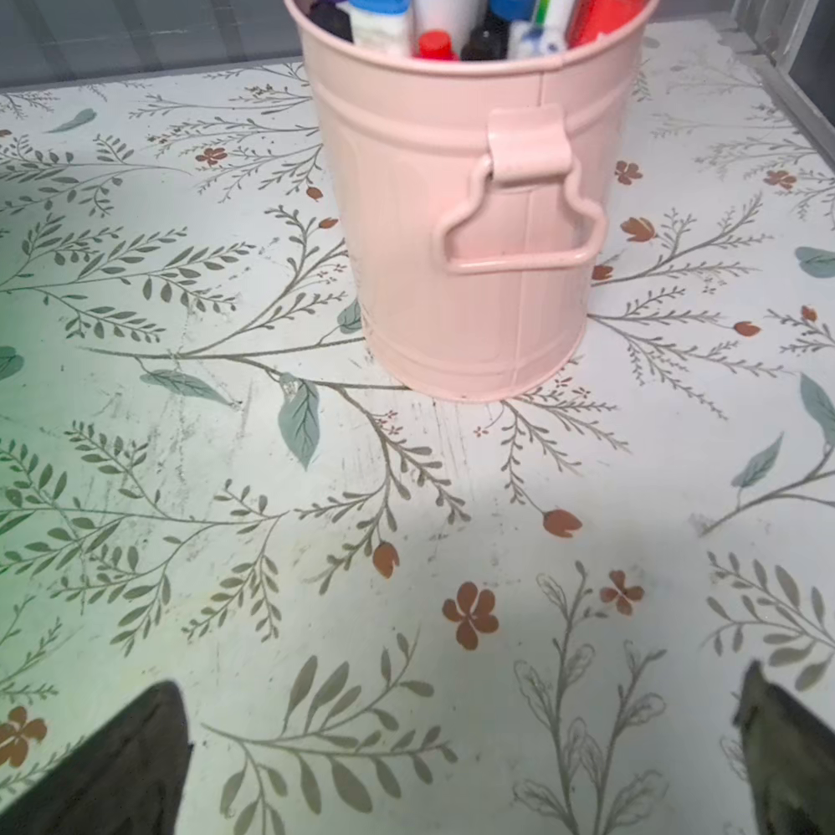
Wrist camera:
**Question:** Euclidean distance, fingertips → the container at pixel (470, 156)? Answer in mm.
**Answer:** roughly 117 millimetres

